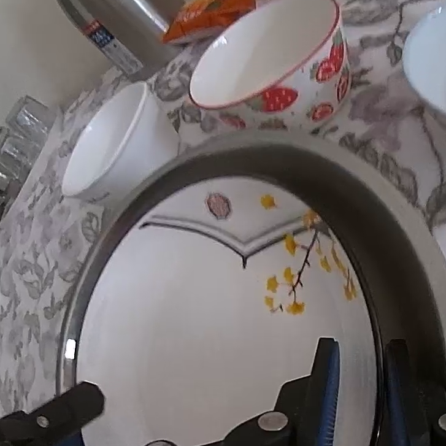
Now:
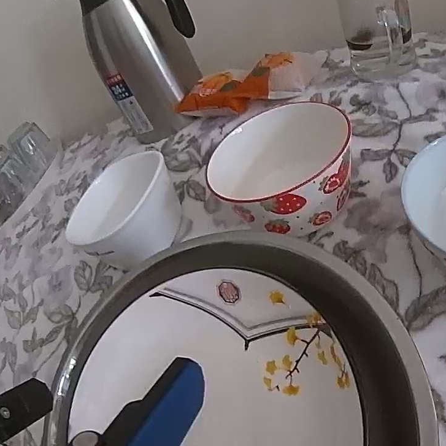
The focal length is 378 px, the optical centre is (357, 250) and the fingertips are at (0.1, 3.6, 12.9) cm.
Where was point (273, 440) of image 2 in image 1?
[282, 370]
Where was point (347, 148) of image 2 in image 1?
[338, 29]
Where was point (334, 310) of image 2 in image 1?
[332, 205]
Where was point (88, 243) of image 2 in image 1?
[82, 189]
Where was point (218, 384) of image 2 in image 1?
[218, 313]
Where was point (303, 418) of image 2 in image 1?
[311, 341]
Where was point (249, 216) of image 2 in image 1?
[239, 123]
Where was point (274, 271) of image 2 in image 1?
[262, 171]
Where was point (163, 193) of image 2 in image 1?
[152, 121]
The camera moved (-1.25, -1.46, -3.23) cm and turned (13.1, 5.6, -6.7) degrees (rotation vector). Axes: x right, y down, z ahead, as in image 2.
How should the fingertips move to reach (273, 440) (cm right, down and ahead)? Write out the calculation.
Same point in image 1: (282, 370)
Lens distortion: too large to triangulate
Depth by eye ≈ 16.8 cm
Right of the camera ≈ -4.1 cm
Down from the camera ≈ 9.5 cm
From the fingertips = (right, down, depth) - fingertips = (-4.1, 9.5, 16.8) - (0.1, 3.6, 12.9) = (-4.2, 5.9, 3.9) cm
Would the fingertips close on that exact spot? no
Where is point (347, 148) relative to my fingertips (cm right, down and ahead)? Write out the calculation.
Same point in image 1: (338, 29)
Lens distortion: significant, but it mostly cancels in the depth
With the camera's turn undone = (338, 29) rotated by (-13.1, -5.6, 6.7) degrees = (323, 129)
Shift in x = 323 - 347 = -24 px
Pixels from centre = 323 - 357 = -34 px
Depth = (focal length × move right - pixels from centre × move ahead) / shift = (378 × (-1.25) - (-34) × (-3.23)) / (-24) = (-472.5 - 109.82) / (-24) = -582.32 / (-24) = 24.3 cm
Right of the camera ≈ -0.6 cm
Down from the camera ≈ -6.7 cm
From the fingertips = (right, down, depth) - fingertips = (-0.6, -6.7, 24.3) - (0.1, 3.6, 12.9) = (-0.7, -10.3, 11.4) cm
Would the fingertips close on that exact spot? no
